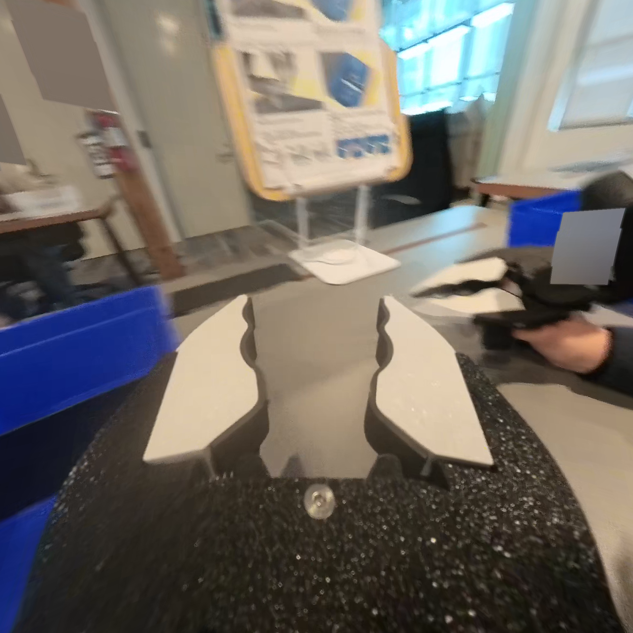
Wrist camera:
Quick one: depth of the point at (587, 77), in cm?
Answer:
287.6 cm
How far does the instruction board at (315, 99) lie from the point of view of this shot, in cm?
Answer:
45.5 cm
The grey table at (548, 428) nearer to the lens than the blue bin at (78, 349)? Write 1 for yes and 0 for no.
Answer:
1
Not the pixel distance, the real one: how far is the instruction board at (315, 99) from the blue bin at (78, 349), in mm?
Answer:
512 mm
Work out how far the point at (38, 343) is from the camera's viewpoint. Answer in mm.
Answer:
280 mm
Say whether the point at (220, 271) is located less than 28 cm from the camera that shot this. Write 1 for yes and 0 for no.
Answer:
0
